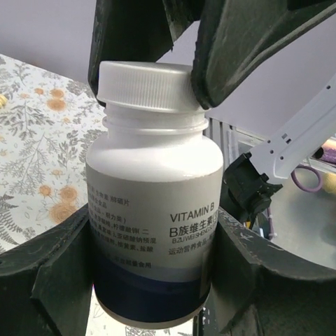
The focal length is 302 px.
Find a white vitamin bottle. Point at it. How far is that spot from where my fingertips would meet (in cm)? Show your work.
Where the fingertips would meet: at (152, 209), depth ≈ 14.9 cm
White vitamin bottle: at (153, 203), depth ≈ 9.4 cm
Ahead = object depth - fingertip depth = 9.4 - 14.9 = -5.5 cm
Right of the fingertips ≈ 0.1 cm
Down from the fingertips ≈ -0.9 cm
Distance = sqrt(ahead^2 + right^2 + down^2) = sqrt((-5.5)^2 + 0.1^2 + (-0.9)^2) = 5.6 cm
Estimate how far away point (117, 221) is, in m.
0.100
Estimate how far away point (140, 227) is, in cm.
9.8
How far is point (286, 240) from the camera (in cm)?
61.3
